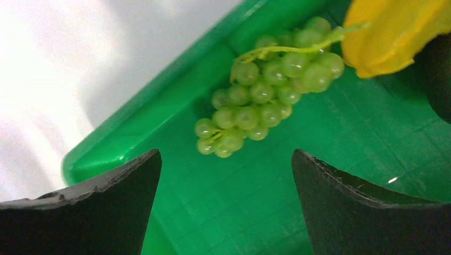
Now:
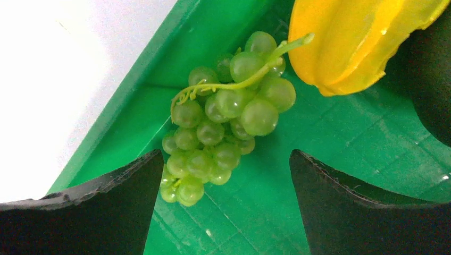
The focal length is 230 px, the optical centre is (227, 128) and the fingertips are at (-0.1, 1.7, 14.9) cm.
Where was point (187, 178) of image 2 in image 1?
[231, 130]
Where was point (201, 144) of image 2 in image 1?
[251, 101]
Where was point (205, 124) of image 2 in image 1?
[259, 84]
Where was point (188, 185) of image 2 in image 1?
[231, 135]
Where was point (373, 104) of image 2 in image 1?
[390, 93]
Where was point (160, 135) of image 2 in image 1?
[202, 96]
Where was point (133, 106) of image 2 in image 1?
[202, 61]
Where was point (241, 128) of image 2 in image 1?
[289, 91]
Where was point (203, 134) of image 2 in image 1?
[256, 92]
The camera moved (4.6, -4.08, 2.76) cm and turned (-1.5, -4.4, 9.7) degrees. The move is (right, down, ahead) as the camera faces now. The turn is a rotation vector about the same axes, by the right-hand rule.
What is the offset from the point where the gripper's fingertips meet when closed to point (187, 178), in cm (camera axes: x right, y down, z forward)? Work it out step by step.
Match in image 1: (231, 130)
Lens distortion: small
Corrected for the turn = (231, 130) rotated by (1.5, 4.4, -9.7) degrees = (248, 122)
Disparity in x = 248 − 187 = 61 px
Pixels from centre = 248 − 227 = 21 px
Depth = (focal length × move right − pixels from centre × move ahead) / disparity = (230 × 4.6 − 21 × 2.76) / 61 = (1058 − 57.96) / 61 = 1000.04 / 61 = 16.4 cm
Right of the camera = (x − centre x) × depth / focal length = (187 − 227) × 16.4 / 230 = -2.9 cm
Down from the camera = (y − centre y) × depth / focal length = (178 − 128) × 16.4 / 230 = 3.6 cm
Offset = (right, down, depth) − fingertips = (-2.9, 3.6, 16.4) − (-0.1, 1.7, 14.9) = (-2.8, 1.9, 1.5) cm
Is that point where the fingertips would close? no
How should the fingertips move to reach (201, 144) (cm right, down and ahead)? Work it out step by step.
Match in image 1: (251, 101)
Lens distortion: small
Corrected for the turn = (251, 101) rotated by (1.5, 4.4, -9.7) degrees = (264, 89)
Disparity in x = 264 − 201 = 63 px
Pixels from centre = 264 − 227 = 37 px
Depth = (focal length × move right − pixels from centre × move ahead) / disparity = (230 × 4.6 − 37 × 2.76) / 63 = (1058 − 102.12) / 63 = 955.88 / 63 = 15.2 cm
Right of the camera = (x − centre x) × depth / focal length = (201 − 227) × 15.2 / 230 = -1.7 cm
Down from the camera = (y − centre y) × depth / focal length = (144 − 128) × 15.2 / 230 = 1.1 cm
Offset = (right, down, depth) − fingertips = (-1.7, 1.1, 15.2) − (-0.1, 1.7, 14.9) = (-1.6, -0.6, 0.3) cm
Is that point where the fingertips would close? maybe
